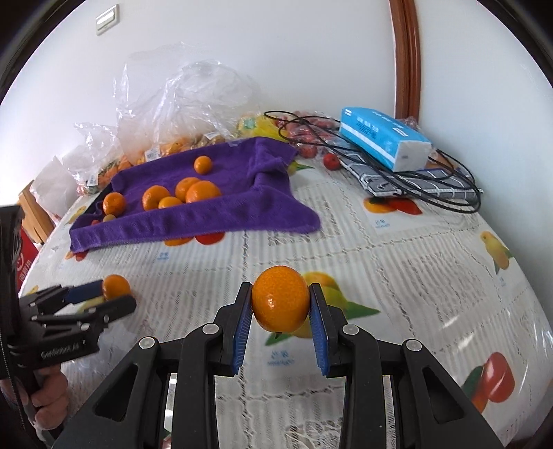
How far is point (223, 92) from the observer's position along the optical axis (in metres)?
0.323

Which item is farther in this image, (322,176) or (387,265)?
(322,176)

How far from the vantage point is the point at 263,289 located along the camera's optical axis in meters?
0.101

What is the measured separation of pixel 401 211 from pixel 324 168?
147 millimetres

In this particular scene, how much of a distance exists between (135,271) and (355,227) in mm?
249

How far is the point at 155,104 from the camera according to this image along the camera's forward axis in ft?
1.007

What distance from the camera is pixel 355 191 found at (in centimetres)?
26.3

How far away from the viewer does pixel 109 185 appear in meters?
0.327

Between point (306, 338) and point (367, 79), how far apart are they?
60.6 centimetres

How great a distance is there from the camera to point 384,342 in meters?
0.072

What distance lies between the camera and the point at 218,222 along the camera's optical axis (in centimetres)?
22.3

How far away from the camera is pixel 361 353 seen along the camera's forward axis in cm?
6.2

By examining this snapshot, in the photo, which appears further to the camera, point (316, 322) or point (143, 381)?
point (316, 322)

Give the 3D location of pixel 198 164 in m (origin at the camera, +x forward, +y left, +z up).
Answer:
(0.324, 0.137, 0.118)

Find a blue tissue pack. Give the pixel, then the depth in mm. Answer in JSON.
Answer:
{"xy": [384, 141], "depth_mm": 266}

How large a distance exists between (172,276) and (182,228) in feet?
0.194

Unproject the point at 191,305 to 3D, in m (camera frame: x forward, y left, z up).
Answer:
(0.165, 0.077, -0.061)
